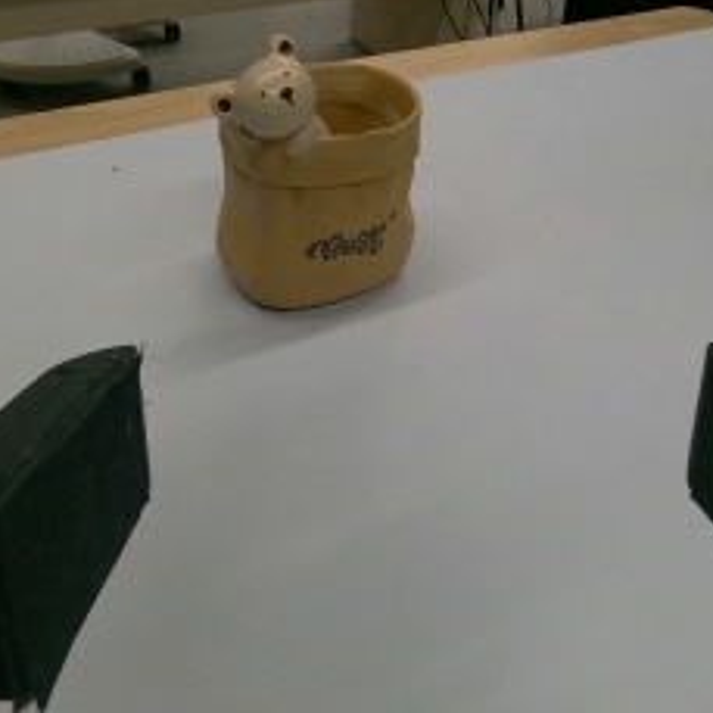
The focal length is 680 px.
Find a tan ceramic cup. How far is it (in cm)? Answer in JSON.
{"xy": [312, 228], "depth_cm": 25.9}
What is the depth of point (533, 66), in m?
0.488
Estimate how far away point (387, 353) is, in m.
0.271
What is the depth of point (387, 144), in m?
0.248
